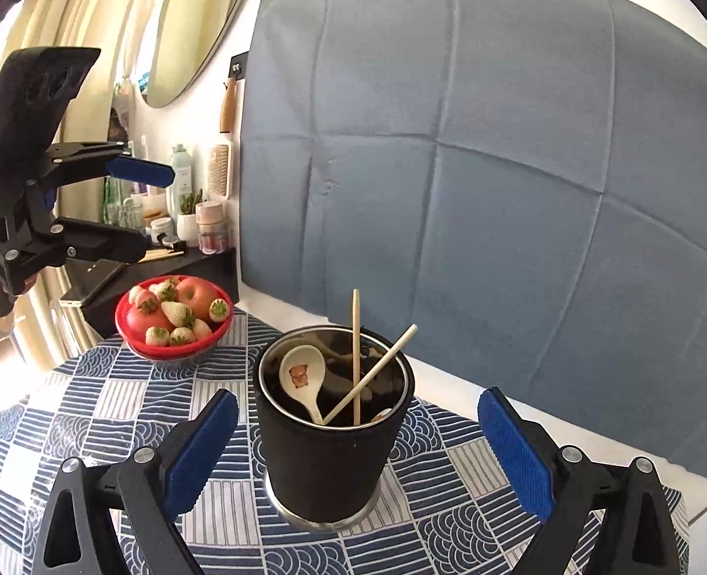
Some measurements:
- depth check: the cup near x=327, y=451 vs the spot at x=233, y=80, which is farther
- The spot at x=233, y=80
- Is the distance from the camera to the spot at x=183, y=258 smaller than the distance from the camera to the spot at x=321, y=505?
- No
- How much larger is the depth of the spot at x=308, y=533 than that of the spot at x=380, y=435?
- 4.7 cm
- The spot at x=167, y=305 or the spot at x=421, y=361, which one's closer?
- The spot at x=167, y=305
- Quick check: how far is the cup near x=327, y=451 from the spot at x=167, y=305?
- 30.5 cm
- What is the true 3D distance from the spot at x=233, y=80 to the spot at x=321, y=505?
- 67.1 cm
